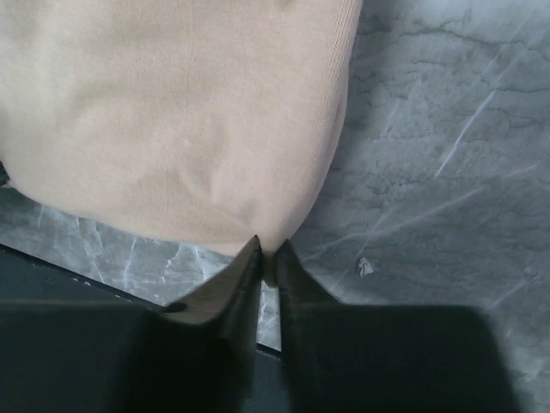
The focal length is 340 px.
Of pixel (67, 151) and pixel (357, 256), the lower depth value goes to pixel (357, 256).
Of pixel (124, 70) and pixel (296, 36), the lower depth value goes to pixel (296, 36).
Of pixel (314, 214) and pixel (314, 290), the lower depth value goes to pixel (314, 290).
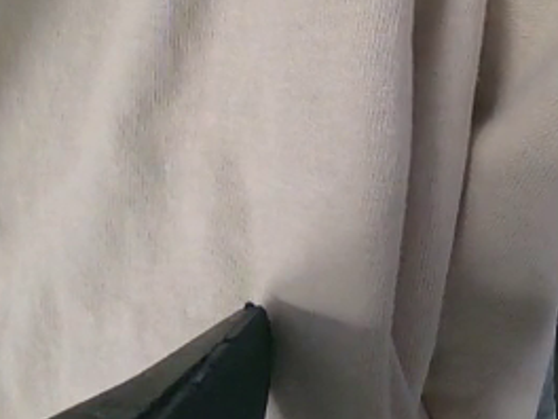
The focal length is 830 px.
Of pixel (75, 164) and pixel (163, 396), the lower depth value goes to pixel (163, 396).
Of pixel (220, 64) and pixel (113, 314), the lower depth value goes to pixel (220, 64).
Of pixel (368, 30) and pixel (85, 384), the lower depth value goes to pixel (368, 30).
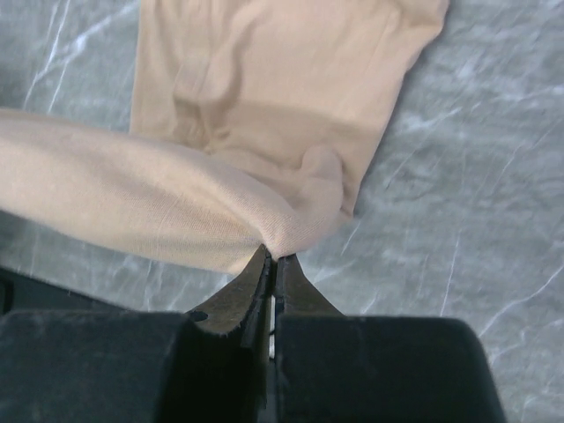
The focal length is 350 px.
Of pixel (155, 293) and pixel (494, 70), the lower depth value goes to pixel (494, 70).
Of pixel (233, 288) and pixel (145, 192), the lower depth value goes to pixel (233, 288).
Of pixel (204, 140) and pixel (101, 205), the lower depth value goes to pixel (101, 205).
